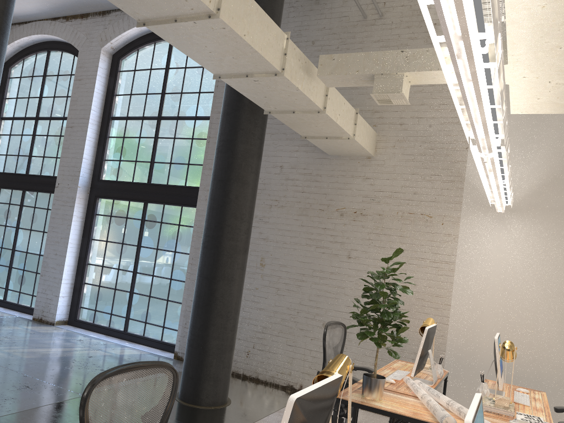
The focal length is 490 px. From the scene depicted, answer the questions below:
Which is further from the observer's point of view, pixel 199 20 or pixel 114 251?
pixel 114 251

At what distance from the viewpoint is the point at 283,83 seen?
389cm

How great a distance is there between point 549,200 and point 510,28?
2.93 m

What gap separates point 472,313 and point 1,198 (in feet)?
28.8

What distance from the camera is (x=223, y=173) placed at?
523 centimetres

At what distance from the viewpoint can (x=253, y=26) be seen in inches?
128

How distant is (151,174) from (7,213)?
11.5ft

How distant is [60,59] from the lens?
9278 millimetres

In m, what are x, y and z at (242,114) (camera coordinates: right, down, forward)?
(-0.43, -1.12, 5.26)

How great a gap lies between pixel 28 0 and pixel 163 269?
17.4ft

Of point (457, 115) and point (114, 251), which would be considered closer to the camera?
point (457, 115)

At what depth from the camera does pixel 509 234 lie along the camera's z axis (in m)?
5.24

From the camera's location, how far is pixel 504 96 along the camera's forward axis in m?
2.23

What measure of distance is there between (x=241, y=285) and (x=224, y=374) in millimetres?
953

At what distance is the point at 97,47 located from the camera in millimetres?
8422

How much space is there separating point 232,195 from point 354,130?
58.6 inches

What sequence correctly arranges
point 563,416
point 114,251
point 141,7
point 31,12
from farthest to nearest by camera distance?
point 31,12
point 114,251
point 563,416
point 141,7

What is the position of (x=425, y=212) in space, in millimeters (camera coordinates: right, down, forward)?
(1662, -71, 5658)

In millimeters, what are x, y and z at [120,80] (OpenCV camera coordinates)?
(-2812, -2415, 8526)

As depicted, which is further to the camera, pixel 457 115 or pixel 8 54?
pixel 8 54

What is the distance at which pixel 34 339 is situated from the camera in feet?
22.7

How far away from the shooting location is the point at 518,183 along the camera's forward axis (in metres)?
5.27

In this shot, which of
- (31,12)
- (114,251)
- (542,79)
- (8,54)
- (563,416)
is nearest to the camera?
(542,79)
